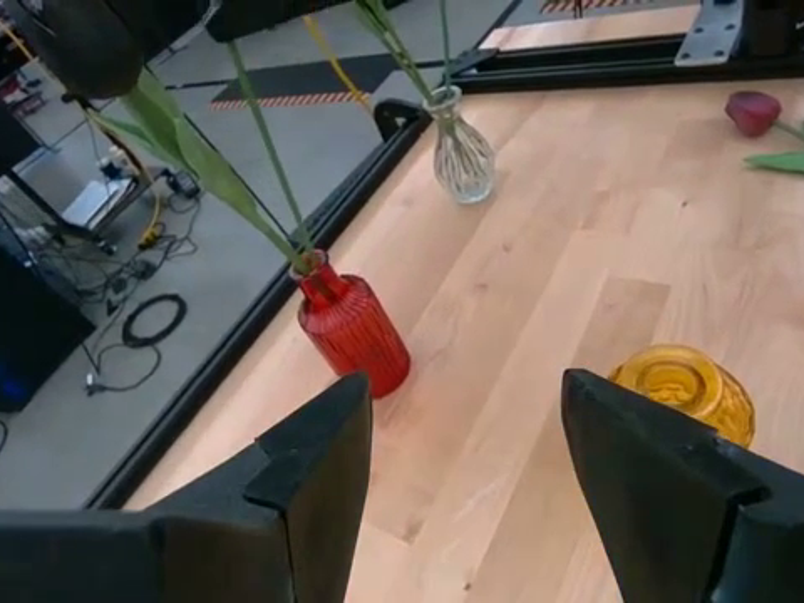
If the red vase at (344,319) is tapped gently on its right side as the camera sees it, so it shifts a bit, are the yellow vase at (670,374) and the red vase at (344,319) closer together or further apart afterwards?
Further apart.
Considering only the red vase at (344,319) and the yellow vase at (670,374), is the red vase at (344,319) in the foreground or the background?
The background.
If the camera image were flipped horizontally, on which side of the red vase at (344,319) would the yellow vase at (670,374) appear, left or right?
Left.
